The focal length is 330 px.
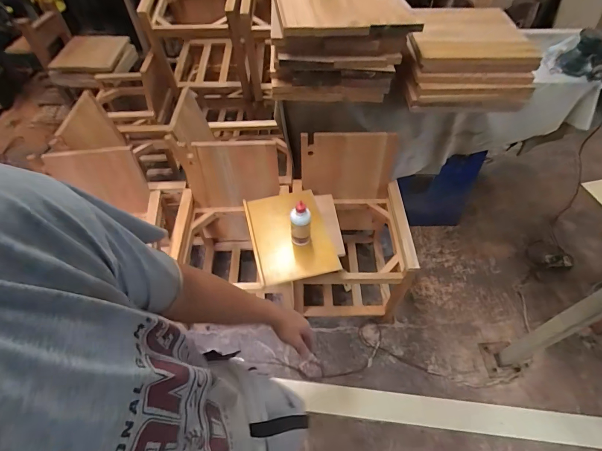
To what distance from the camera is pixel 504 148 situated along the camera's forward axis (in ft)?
7.257

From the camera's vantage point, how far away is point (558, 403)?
55.10 inches

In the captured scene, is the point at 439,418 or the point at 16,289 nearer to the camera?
the point at 16,289

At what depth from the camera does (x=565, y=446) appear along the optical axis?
131.0 cm

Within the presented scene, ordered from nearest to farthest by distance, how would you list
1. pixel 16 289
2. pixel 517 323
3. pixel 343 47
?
pixel 16 289
pixel 343 47
pixel 517 323

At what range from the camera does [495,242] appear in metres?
1.974

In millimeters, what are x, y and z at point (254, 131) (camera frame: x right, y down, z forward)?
(-259, -525, 1839)

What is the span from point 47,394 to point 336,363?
1455mm

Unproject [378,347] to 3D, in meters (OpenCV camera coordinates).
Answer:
(0.360, 0.571, 1.534)

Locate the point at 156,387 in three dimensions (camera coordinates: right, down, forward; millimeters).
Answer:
(-116, 130, 264)

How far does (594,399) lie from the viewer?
1407 millimetres

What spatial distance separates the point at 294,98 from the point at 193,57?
1557 millimetres

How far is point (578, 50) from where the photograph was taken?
1430 millimetres

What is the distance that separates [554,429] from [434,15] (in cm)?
178.1

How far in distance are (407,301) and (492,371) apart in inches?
18.27

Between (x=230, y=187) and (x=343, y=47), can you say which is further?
(x=230, y=187)

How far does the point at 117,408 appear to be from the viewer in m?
0.223

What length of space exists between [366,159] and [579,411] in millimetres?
1387

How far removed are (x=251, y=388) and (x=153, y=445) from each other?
371 millimetres

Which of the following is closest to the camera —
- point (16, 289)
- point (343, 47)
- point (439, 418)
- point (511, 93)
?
point (16, 289)

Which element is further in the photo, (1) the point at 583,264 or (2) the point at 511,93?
(1) the point at 583,264

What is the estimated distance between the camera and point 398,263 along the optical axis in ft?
4.281

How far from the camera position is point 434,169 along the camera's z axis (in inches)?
64.32
